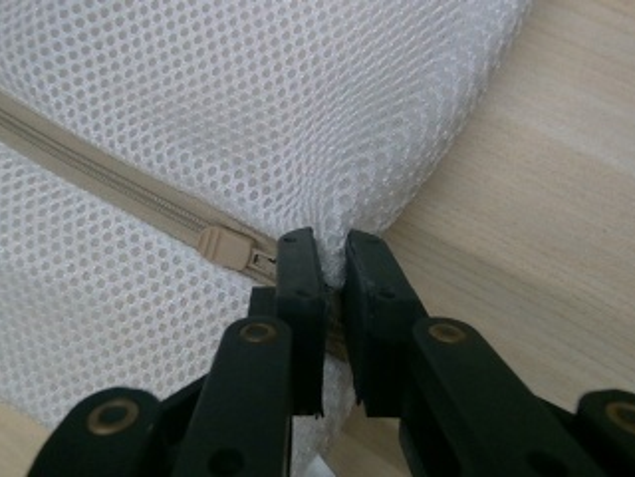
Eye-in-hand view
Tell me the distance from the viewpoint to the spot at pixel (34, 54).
around 137 mm
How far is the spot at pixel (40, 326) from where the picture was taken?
around 132 mm
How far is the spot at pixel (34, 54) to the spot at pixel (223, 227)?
around 91 mm
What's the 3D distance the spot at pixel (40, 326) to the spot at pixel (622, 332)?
around 171 mm
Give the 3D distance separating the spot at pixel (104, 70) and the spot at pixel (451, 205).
around 117 mm
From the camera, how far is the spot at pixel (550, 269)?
around 125 mm
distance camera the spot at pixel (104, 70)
around 133 mm
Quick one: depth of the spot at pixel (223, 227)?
around 119 mm
